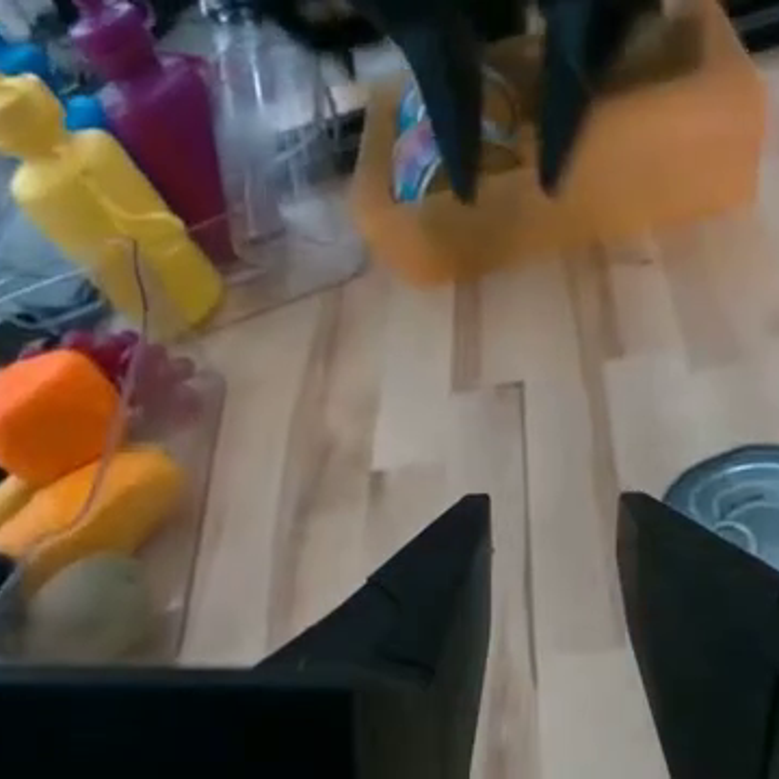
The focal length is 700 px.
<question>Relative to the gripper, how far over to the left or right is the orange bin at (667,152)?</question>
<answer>Right: 8.8 cm</answer>
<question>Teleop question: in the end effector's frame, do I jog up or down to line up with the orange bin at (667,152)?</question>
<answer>Up</answer>
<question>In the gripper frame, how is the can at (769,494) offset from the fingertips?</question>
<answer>Right: 9.6 cm, down: 7.2 cm, forward: 14.4 cm</answer>
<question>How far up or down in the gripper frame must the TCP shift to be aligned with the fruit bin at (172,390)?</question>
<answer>Down: 8.7 cm</answer>
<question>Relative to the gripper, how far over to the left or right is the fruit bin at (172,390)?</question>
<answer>Left: 20.8 cm</answer>
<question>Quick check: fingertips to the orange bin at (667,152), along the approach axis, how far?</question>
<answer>32.4 cm</answer>
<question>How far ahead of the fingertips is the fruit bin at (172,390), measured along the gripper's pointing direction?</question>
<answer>30.6 cm</answer>
